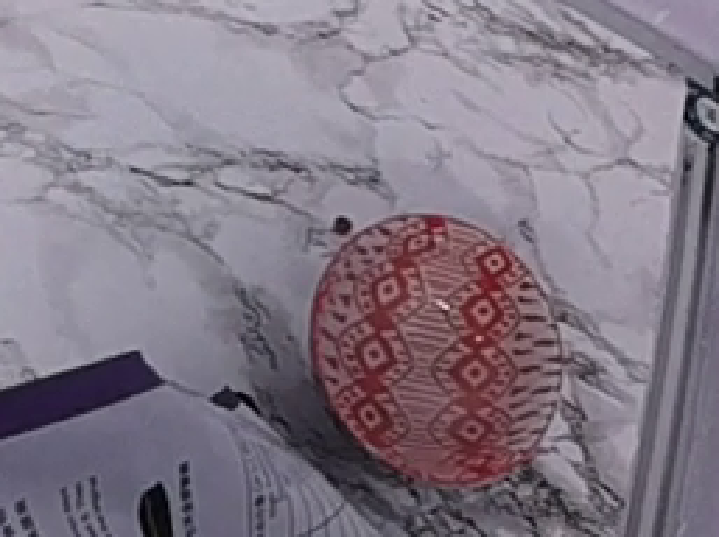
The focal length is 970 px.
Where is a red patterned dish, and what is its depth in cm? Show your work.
Position in the image: (437, 356)
Endpoints: (436, 216), (436, 482)
Apparent size = 482 - 216 = 266 px
Physical size: about 11.6 cm
Distance = focal length * physical size / apparent size = 970 * 11.6 / 266 = 42.3 cm
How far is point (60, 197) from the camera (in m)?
0.421
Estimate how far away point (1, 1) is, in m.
0.435
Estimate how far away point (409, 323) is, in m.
0.444
